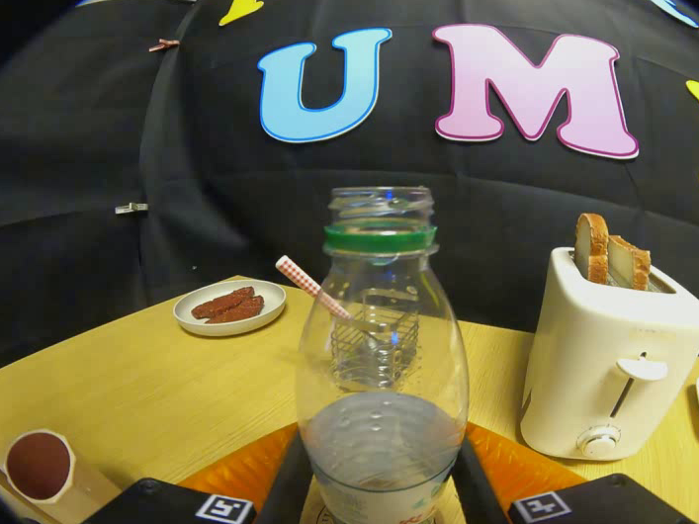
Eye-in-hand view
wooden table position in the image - (138,391)
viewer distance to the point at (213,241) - 82.9 cm
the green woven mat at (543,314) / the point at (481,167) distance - not visible
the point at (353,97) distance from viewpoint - 54.5 cm
